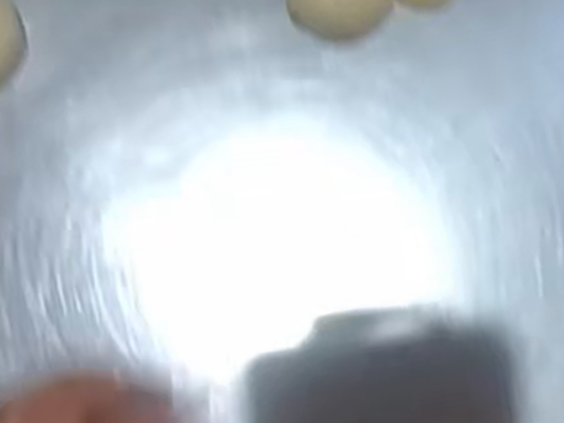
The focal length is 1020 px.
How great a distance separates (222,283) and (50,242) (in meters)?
0.077

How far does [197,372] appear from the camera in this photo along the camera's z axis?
449 mm

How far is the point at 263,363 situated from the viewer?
450 mm

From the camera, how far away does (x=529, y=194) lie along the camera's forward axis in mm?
462

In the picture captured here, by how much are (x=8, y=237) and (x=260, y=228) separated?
10.9 centimetres

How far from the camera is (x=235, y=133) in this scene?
18.46 inches

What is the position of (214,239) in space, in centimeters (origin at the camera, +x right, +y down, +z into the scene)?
(-2.9, 1.2, 46.1)

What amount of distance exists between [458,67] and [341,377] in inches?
6.02

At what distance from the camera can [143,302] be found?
0.456m

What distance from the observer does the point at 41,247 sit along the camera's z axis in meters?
0.458

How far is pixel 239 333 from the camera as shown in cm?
45.2

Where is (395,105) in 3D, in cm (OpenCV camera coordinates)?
(5.3, -4.9, 47.1)

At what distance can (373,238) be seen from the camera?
460mm

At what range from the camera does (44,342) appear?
45.1 cm

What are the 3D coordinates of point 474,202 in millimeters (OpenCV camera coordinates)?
(89, -4, 463)

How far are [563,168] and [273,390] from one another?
0.167m

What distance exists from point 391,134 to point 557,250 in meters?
0.093
